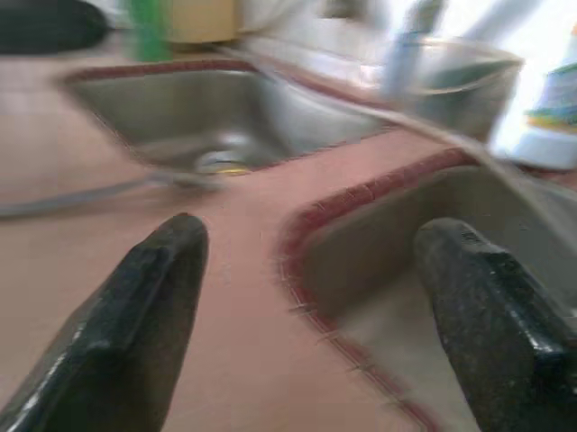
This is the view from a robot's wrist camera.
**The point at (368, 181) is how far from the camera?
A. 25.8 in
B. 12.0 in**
B

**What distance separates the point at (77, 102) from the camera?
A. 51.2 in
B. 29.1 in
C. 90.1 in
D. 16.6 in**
D

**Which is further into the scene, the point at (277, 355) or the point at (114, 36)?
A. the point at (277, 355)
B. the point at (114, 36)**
B

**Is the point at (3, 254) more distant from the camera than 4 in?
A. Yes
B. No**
A

